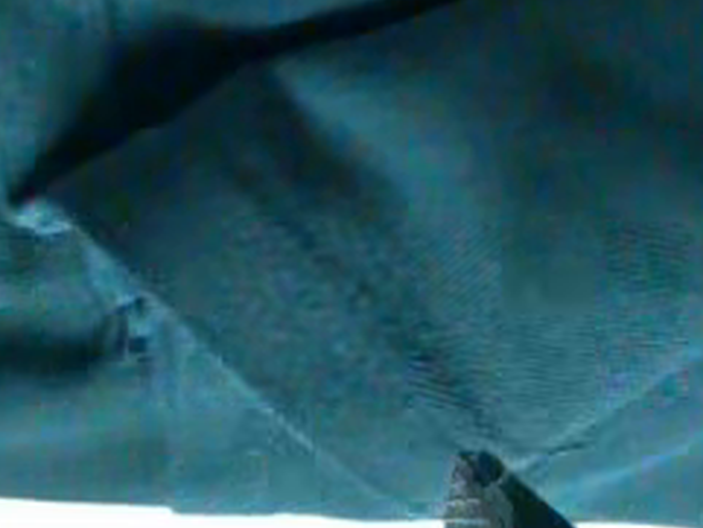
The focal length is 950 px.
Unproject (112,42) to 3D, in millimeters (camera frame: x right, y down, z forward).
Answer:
(-33, -30, 124)

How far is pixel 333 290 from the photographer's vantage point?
0.13 meters

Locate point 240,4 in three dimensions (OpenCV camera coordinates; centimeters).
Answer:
(-1.5, -3.4, 12.3)

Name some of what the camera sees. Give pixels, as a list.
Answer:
- dark fabric (456, 158)

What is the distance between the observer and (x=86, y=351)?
0.540 ft

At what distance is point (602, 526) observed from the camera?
0.726ft

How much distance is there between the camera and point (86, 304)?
0.16m

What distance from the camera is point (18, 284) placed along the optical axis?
0.15m

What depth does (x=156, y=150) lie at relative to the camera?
124 millimetres

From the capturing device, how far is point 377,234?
0.422 ft

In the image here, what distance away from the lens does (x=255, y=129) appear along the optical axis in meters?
0.12
